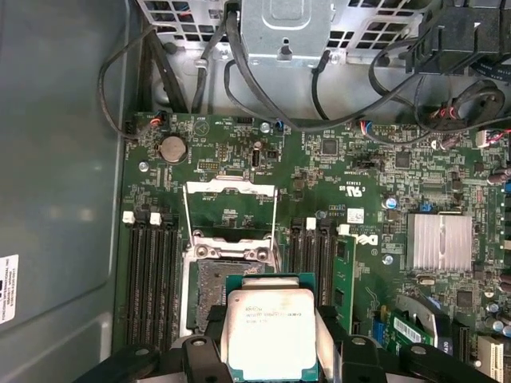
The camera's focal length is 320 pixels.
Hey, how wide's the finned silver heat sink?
About 46 mm across.
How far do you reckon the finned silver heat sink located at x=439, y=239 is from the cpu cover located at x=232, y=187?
Estimated: 160 mm.
